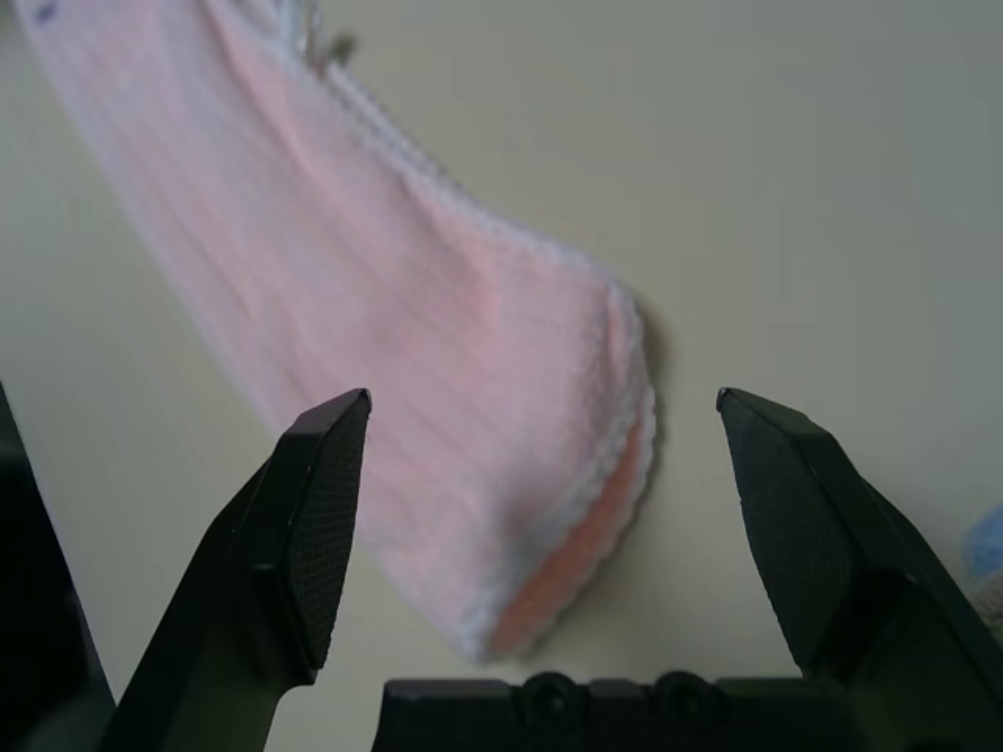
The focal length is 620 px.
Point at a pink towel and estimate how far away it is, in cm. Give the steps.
Location: (333, 265)
Edges: (221, 363), (450, 181)
Span in pixels = √((450 − 221)² + (363 − 181)²) = 293 px
Physical span ≈ 13.2 cm
Depth = focal length × physical span ÷ span in pixels = 620 × 13.2 ÷ 293 = 27.9 cm
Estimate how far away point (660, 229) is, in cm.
24.0
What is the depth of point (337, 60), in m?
0.305
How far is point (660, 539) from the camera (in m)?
0.215
